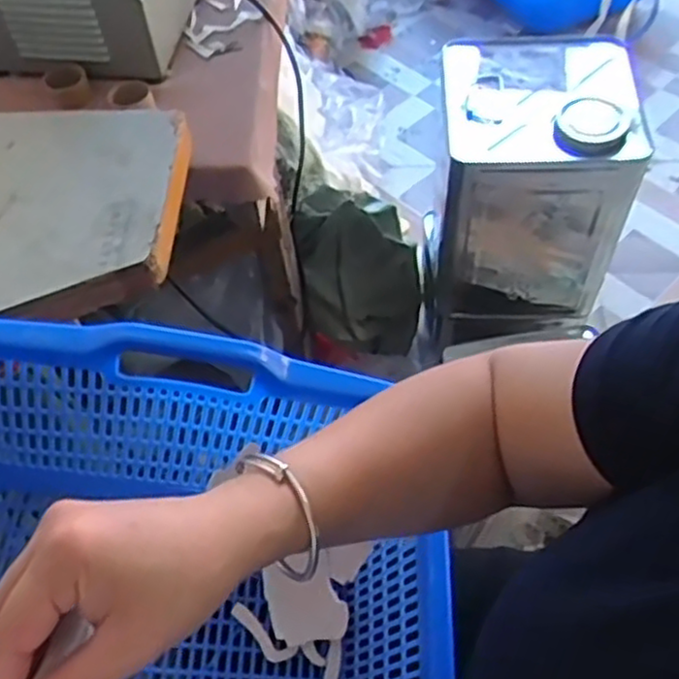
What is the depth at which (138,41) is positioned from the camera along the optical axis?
2.397 feet

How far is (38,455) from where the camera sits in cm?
60.6

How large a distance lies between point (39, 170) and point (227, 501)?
427mm

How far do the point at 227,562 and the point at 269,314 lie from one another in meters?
0.725

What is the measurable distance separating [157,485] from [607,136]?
0.607 meters

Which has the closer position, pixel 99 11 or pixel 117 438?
pixel 117 438

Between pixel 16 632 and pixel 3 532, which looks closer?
pixel 16 632

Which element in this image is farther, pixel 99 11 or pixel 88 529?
pixel 99 11

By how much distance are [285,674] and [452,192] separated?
72.9cm

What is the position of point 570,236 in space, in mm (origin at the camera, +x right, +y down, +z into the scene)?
(345, -154, 1081)

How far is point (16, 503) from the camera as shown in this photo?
61.5 cm

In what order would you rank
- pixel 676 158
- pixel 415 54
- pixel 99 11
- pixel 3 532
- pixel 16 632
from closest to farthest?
pixel 16 632 < pixel 3 532 < pixel 99 11 < pixel 676 158 < pixel 415 54

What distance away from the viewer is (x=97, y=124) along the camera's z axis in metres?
0.662

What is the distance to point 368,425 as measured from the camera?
0.381 metres

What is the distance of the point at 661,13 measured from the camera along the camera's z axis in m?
1.631

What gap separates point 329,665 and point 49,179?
0.468 m

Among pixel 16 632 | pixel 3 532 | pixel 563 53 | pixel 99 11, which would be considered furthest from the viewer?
pixel 563 53

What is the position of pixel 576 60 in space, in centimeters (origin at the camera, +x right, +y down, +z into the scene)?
(27.4, -32.3, 83.9)

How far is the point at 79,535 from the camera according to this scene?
28.5 cm

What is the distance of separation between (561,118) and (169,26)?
0.440m

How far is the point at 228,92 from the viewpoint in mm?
766

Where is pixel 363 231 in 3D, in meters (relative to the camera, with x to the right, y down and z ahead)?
(0.034, -0.157, 1.052)

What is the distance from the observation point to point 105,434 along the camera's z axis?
1.969 feet
